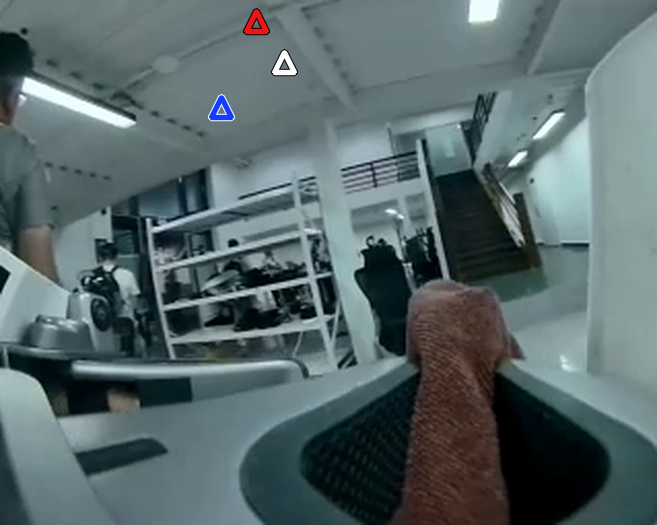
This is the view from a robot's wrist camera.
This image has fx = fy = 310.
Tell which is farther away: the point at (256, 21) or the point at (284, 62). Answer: the point at (284, 62)
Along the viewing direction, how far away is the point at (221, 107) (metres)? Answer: 3.19m
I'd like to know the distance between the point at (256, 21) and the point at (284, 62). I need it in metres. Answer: 0.69m
